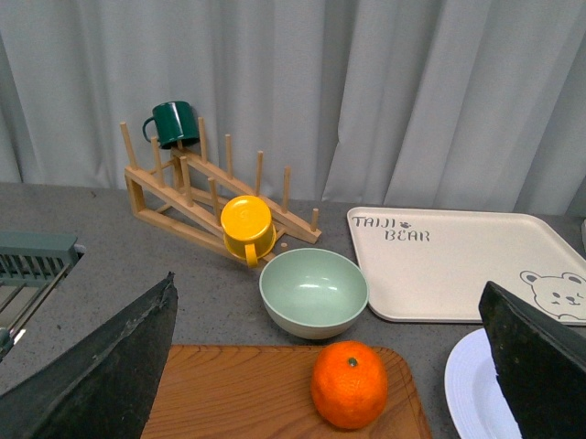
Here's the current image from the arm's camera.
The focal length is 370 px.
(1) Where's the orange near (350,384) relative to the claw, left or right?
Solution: Right
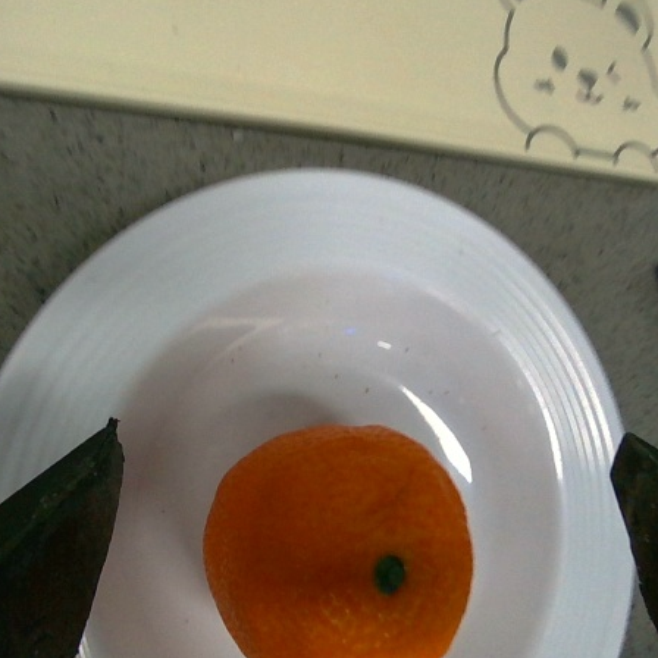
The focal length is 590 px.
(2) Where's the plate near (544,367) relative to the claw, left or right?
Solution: Right
